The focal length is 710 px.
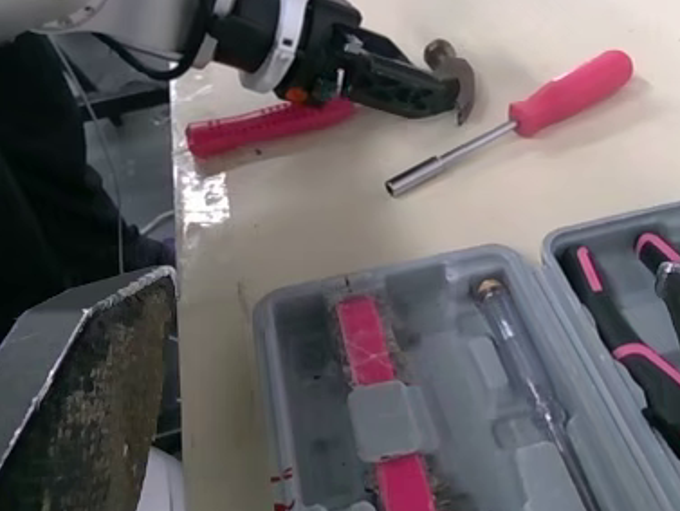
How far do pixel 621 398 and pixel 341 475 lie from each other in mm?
105

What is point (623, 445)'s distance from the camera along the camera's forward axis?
24.3cm

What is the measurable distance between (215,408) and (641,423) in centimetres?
16.1

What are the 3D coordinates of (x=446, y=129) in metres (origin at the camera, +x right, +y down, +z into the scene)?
(0.063, -0.075, 0.414)

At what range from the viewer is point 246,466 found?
10.49 inches

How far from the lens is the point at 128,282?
0.085 meters

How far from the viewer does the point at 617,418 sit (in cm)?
25.0

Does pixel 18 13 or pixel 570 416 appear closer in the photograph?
pixel 570 416

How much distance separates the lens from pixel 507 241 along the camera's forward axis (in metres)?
0.341

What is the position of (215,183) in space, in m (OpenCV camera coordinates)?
(-0.071, -0.041, 0.400)

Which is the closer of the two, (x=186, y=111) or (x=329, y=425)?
(x=329, y=425)

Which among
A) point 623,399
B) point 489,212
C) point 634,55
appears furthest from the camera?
point 634,55

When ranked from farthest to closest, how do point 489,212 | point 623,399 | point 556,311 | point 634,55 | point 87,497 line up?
point 634,55
point 489,212
point 556,311
point 623,399
point 87,497

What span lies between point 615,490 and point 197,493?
147 millimetres

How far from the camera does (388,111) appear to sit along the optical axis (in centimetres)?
41.7

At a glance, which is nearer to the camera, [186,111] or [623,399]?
[623,399]

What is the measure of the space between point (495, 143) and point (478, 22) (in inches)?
5.88

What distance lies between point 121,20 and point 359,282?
0.567 feet

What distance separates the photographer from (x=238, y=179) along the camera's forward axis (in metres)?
0.400

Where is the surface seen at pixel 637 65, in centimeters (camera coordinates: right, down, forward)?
(19.1, -12.2, 44.5)

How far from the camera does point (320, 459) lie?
25.8cm

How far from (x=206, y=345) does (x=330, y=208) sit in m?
0.104

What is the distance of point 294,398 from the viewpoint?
0.913 ft
